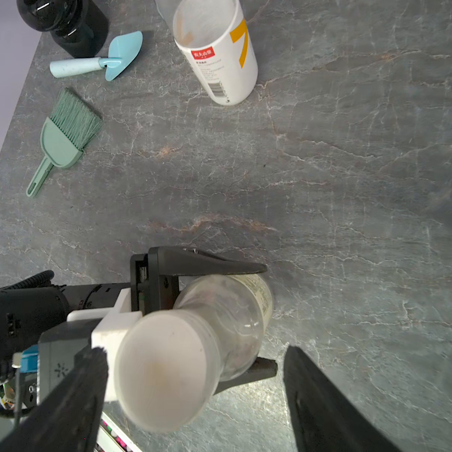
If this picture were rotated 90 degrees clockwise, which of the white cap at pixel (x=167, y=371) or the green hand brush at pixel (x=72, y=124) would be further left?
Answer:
the white cap
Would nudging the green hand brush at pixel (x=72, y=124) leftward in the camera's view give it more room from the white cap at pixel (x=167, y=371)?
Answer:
yes
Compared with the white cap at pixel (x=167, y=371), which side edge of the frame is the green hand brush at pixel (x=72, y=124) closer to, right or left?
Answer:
left
